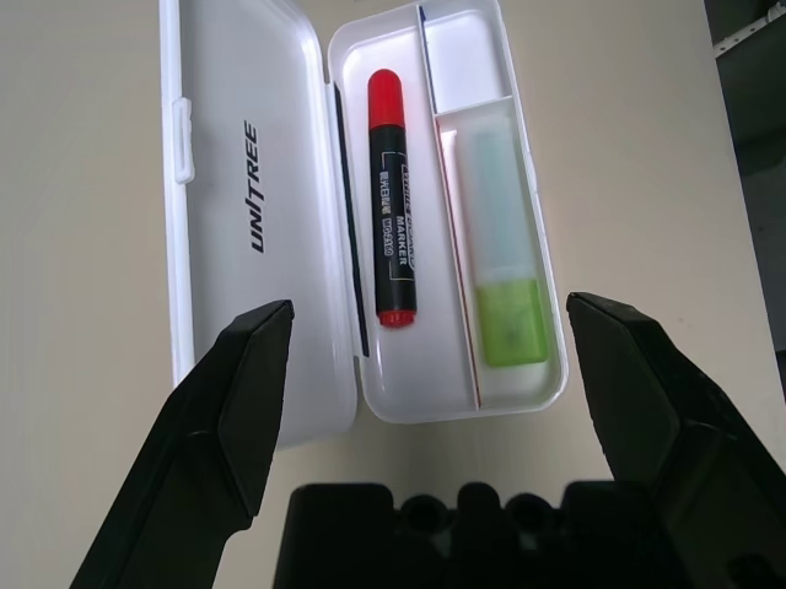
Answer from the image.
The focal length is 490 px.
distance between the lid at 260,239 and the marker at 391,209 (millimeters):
61
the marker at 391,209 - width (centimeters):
1.7
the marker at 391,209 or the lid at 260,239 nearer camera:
lid
